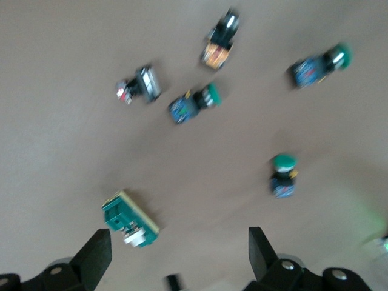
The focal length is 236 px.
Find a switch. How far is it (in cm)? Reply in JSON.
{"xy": [128, 220], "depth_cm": 42.5}
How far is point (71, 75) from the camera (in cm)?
36.2
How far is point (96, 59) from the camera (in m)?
0.354
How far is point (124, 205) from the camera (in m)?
0.430
